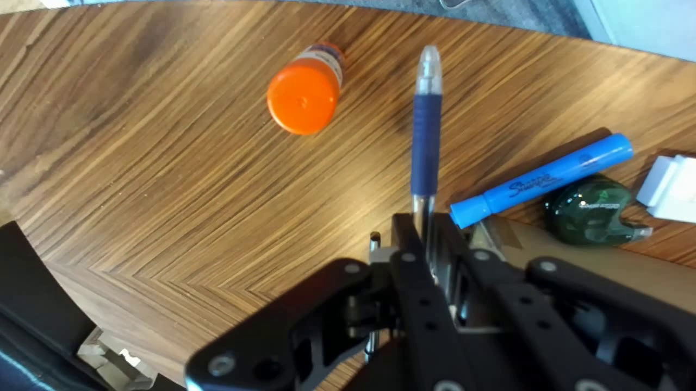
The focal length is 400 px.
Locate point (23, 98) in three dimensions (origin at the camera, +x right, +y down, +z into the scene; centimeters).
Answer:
(-21.2, -6.5, 25.9)

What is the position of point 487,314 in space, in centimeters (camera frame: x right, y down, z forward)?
(3.6, 3.1, 10.6)

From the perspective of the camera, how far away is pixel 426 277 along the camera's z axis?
112 mm

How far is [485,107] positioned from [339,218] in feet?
0.41

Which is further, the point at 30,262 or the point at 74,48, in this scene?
the point at 30,262

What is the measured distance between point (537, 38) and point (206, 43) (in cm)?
19.7

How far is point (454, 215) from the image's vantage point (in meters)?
0.28

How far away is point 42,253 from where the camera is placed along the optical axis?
313 mm

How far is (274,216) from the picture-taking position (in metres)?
0.29

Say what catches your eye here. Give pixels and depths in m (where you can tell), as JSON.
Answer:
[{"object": "bright-blue Sharpie marker", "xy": [540, 181], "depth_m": 0.260}, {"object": "dark-green dispenser", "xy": [587, 209], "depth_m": 0.265}, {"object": "blue pen", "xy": [427, 144], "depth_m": 0.162}, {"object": "black pen", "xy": [374, 241]}]

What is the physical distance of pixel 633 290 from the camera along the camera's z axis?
109 millimetres

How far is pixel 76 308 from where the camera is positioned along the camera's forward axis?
1.28m

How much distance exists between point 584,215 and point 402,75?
6.00 inches

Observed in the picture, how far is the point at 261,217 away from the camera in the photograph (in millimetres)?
294

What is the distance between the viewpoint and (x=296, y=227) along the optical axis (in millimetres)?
297

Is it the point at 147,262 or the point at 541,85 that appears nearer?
the point at 541,85

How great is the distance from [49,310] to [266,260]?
1.28 m

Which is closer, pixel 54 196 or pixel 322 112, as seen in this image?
pixel 322 112
